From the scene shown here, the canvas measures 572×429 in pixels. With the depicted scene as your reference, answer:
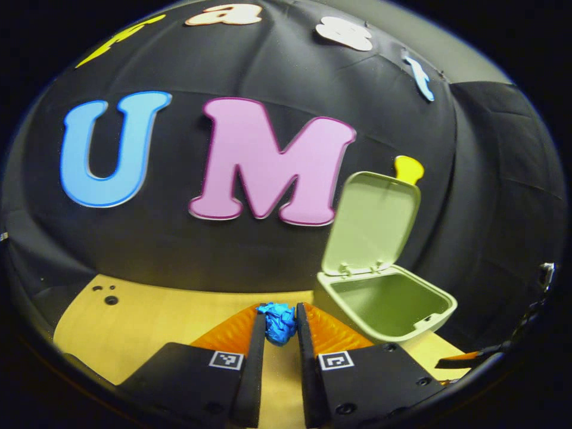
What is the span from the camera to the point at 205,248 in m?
0.451

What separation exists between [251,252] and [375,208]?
0.343 meters

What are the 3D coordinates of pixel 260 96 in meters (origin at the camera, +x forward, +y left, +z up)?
(0.351, 0.055, 0.304)

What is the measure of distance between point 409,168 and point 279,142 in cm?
40.2

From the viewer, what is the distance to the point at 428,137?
448 millimetres

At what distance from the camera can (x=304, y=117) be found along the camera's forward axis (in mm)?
394

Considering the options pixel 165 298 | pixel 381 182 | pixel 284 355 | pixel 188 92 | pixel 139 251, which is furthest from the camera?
pixel 165 298

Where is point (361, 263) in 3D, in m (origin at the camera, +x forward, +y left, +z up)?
(0.312, -0.135, -0.097)

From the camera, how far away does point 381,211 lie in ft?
0.934

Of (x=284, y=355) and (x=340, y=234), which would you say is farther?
(x=284, y=355)

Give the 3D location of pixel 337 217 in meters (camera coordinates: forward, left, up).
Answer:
(0.266, -0.074, -0.004)

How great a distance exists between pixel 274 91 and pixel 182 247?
48.9cm

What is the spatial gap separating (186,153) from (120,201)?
215 millimetres

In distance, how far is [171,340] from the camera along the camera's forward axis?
0.310 metres

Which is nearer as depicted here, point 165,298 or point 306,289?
point 165,298

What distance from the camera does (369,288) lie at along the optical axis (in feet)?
1.108

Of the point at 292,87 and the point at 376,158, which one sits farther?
the point at 376,158

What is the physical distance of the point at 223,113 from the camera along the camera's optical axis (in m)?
0.341

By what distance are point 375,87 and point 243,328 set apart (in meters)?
0.634

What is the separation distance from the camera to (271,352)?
34.8 centimetres

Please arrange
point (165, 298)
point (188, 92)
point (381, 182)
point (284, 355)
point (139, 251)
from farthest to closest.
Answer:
1. point (165, 298)
2. point (139, 251)
3. point (284, 355)
4. point (188, 92)
5. point (381, 182)

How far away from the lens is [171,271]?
45.4 cm

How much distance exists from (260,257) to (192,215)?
0.225 m
